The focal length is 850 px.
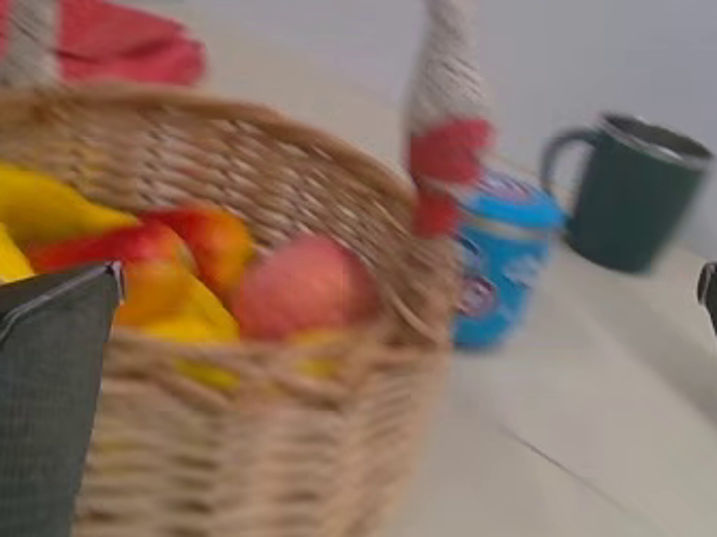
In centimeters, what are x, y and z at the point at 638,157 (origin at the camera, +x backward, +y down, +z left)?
(-56.5, -7.6, -18.9)

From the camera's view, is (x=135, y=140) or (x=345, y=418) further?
(x=135, y=140)

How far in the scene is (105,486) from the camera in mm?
216

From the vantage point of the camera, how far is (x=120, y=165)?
1.172 ft

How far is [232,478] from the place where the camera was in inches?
8.58

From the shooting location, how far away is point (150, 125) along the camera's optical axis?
0.35 meters

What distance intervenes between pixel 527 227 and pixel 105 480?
25.7 cm

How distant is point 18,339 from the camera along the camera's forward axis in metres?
0.07

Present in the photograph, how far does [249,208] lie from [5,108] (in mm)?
111

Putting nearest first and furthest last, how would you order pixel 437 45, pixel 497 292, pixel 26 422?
pixel 26 422 → pixel 437 45 → pixel 497 292

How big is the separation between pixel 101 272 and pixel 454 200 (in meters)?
0.14

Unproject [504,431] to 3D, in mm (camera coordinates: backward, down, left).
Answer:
(-385, 73, -66)

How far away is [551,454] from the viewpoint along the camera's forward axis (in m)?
0.38

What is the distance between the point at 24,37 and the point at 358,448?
0.19m

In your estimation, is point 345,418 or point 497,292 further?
point 497,292

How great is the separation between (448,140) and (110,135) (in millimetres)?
180

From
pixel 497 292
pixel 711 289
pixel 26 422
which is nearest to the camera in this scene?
pixel 26 422

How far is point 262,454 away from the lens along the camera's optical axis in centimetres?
21.7

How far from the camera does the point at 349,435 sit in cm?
23.0

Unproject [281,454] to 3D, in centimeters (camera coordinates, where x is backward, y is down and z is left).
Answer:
(-22.0, 4.8, 2.0)

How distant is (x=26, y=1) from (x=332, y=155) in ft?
0.43

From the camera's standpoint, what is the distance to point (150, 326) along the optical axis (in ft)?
0.90

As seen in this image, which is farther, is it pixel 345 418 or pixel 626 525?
pixel 626 525
